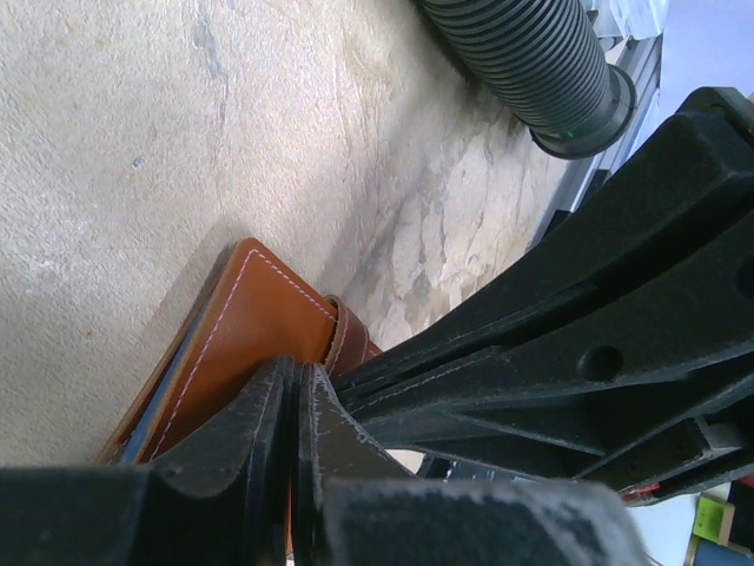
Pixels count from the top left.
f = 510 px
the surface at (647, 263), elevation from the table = 9.7 centimeters
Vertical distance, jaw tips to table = 2.0 centimeters
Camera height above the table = 11.4 centimeters
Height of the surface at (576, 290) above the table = 8.5 centimeters
